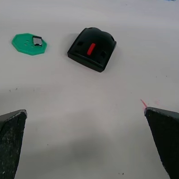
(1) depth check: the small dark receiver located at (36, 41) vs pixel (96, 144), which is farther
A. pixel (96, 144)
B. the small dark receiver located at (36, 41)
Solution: B.
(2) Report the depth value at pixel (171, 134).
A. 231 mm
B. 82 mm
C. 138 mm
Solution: B.
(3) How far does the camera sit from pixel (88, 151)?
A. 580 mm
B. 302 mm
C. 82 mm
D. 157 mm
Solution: D.
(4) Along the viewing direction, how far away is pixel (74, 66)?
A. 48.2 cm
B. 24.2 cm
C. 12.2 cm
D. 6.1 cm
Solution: B.
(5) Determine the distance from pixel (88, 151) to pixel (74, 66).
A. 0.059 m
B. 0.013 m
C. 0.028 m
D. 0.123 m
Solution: D.
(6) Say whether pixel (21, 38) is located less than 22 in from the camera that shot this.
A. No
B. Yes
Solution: B.
